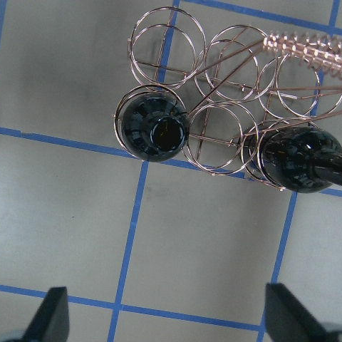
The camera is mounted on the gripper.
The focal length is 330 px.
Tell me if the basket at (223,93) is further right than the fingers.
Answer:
yes
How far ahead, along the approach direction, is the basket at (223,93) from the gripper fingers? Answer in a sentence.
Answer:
Along where the gripper points, the separation between its tips and the basket at (223,93) is 345 millimeters.
